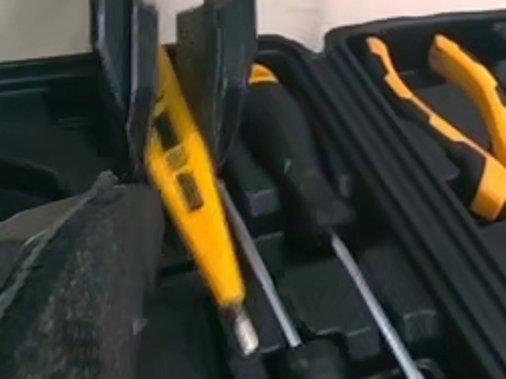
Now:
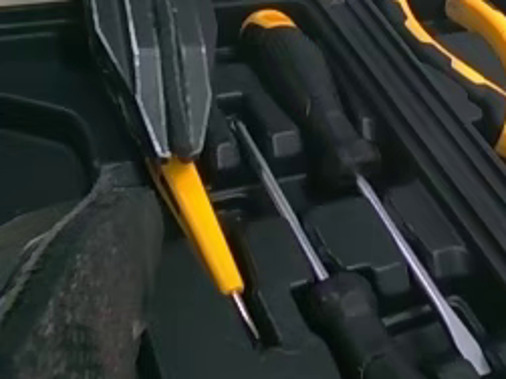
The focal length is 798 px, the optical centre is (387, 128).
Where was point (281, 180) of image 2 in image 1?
[258, 239]
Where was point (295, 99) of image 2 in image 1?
[273, 158]
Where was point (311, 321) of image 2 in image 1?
out of view
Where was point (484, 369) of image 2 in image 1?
out of view
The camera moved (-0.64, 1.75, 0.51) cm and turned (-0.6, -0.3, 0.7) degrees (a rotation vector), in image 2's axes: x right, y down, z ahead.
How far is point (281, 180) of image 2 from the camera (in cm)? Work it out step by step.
Same point in image 1: (258, 239)
Lens distortion: small
Without the rotation = (258, 239) rotated by (0.6, 0.3, -0.7) degrees = (264, 232)
Shift in y = 232 - 180 = 52 px
Pixels from centre = 232 - 128 = 104 px
Depth = (focal length * move down - pixels from centre * move ahead) / shift = (798 * 1.75 - 104 * 0.51) / 52 = (1396.5 - 53.04) / 52 = 1343.46 / 52 = 25.8 cm
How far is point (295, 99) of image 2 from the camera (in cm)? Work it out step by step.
Same point in image 1: (273, 158)
Lens distortion: small
Without the rotation = (273, 158) rotated by (0.6, 0.3, -0.7) degrees = (278, 151)
Shift in y = 151 - 99 = 52 px
Pixels from centre = 151 - 128 = 23 px
Depth = (focal length * move down - pixels from centre * move ahead) / shift = (798 * 1.75 - 23 * 0.51) / 52 = (1396.5 - 11.73) / 52 = 1384.77 / 52 = 26.6 cm
